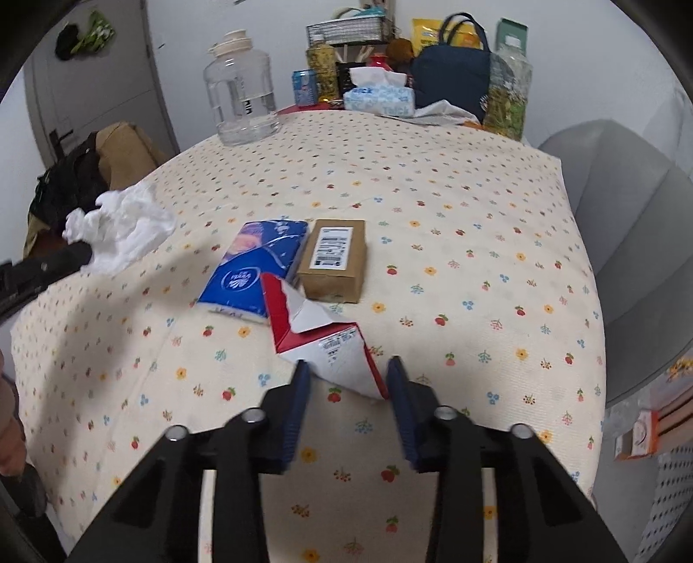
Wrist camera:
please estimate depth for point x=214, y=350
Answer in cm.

14.1 centimetres

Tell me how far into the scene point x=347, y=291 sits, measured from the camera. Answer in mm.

148 millimetres

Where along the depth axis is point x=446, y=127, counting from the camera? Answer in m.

0.374 metres

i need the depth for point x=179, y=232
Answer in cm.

22.4 centimetres

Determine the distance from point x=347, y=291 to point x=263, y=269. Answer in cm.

5.0 centimetres

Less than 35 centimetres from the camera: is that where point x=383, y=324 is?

yes

